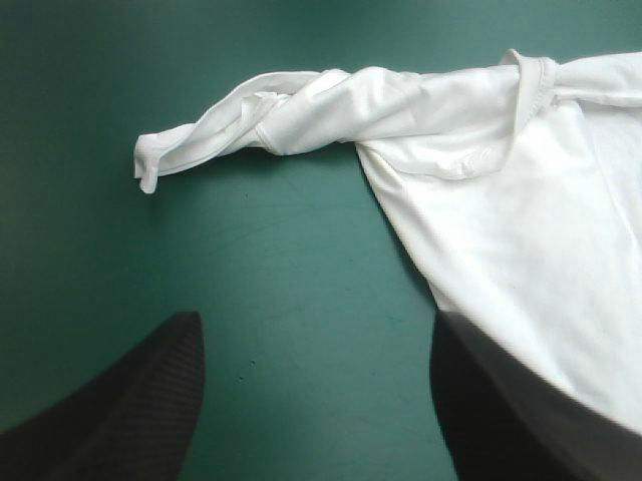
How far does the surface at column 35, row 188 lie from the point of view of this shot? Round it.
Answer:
Approx. 38 cm
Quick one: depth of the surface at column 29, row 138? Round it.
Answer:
Approx. 39 cm
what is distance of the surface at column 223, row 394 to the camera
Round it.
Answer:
Approx. 34 cm
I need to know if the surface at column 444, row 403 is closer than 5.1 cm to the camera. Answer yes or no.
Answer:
No
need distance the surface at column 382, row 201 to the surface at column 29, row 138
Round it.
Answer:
Approx. 28 cm
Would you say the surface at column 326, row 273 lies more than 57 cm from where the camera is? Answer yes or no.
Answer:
No
